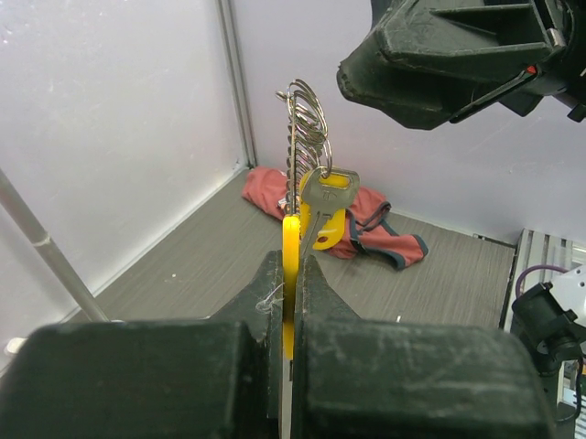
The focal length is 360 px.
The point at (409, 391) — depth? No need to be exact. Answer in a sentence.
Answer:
That's 3 cm.
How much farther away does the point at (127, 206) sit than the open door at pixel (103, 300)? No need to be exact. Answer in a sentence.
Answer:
I don't see the open door anywhere in the frame.
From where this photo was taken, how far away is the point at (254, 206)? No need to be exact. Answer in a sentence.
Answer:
I'd say 90 cm.
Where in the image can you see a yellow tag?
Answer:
(291, 240)
